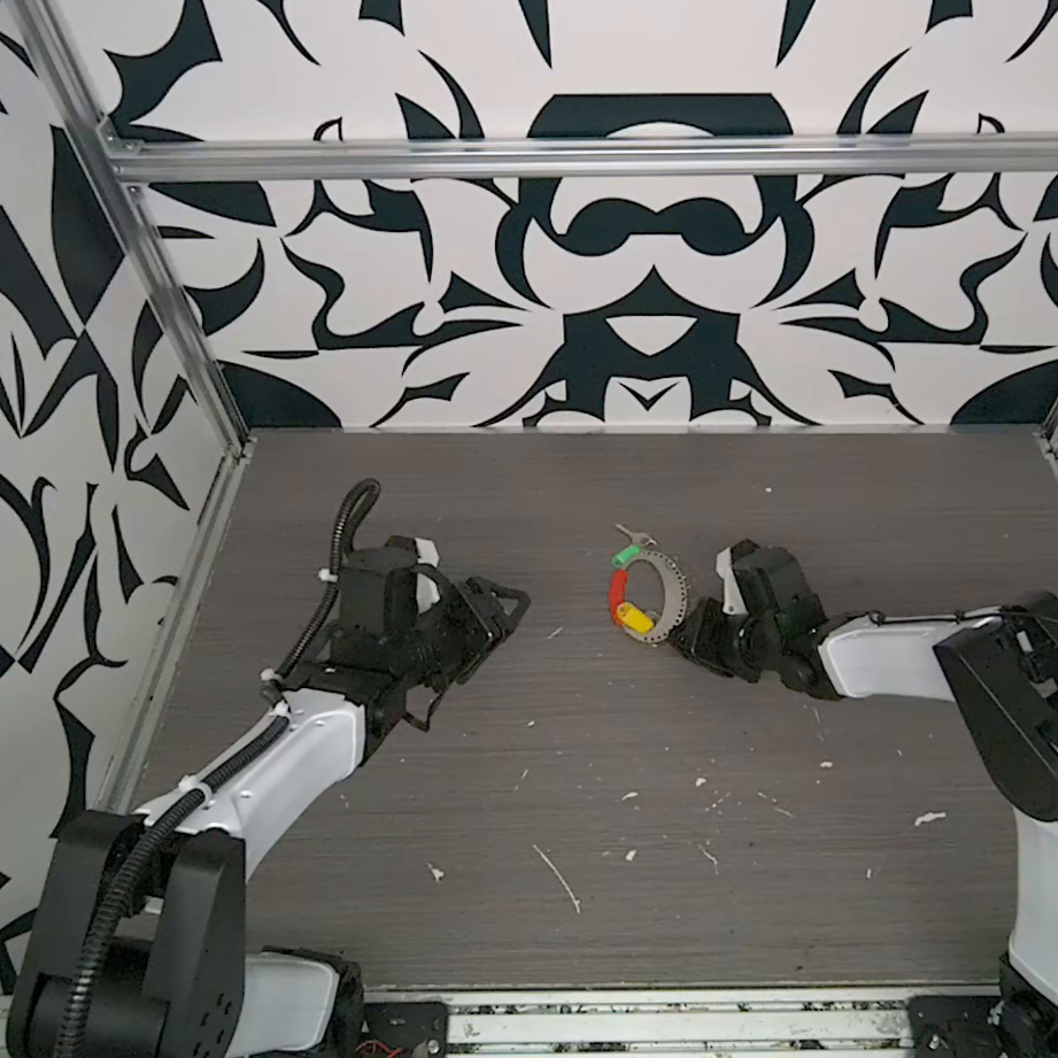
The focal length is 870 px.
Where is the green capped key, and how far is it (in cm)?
(624, 556), 109.3 cm
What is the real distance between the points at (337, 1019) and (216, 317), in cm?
84.6
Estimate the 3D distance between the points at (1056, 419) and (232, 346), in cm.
114.9
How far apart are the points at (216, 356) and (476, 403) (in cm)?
35.2
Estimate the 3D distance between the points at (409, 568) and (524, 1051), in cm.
43.9
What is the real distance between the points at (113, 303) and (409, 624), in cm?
56.2
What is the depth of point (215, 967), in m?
0.445
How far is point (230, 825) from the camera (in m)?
0.472
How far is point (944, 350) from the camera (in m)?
1.190
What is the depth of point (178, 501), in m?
1.148
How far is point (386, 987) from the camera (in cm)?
79.2
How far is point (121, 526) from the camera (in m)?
1.005
